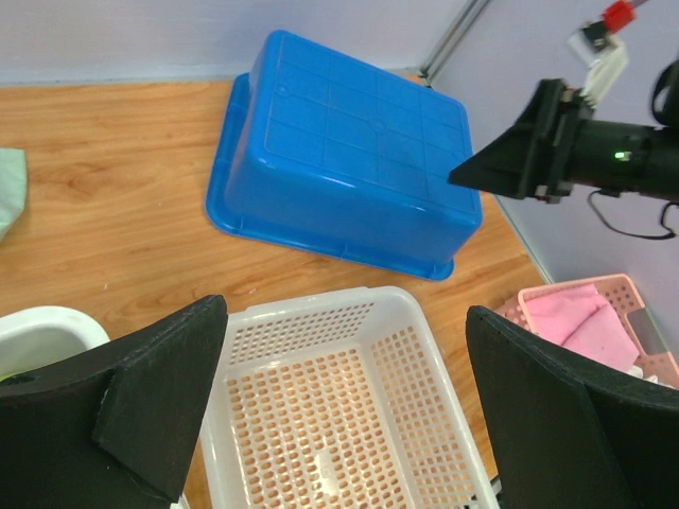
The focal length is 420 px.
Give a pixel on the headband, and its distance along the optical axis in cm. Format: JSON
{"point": null, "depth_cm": null}
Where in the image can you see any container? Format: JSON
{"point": [345, 313]}
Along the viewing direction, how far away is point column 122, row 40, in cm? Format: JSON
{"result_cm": 54.8}
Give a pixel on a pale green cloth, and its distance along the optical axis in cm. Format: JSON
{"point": [5, 186], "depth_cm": 44.4}
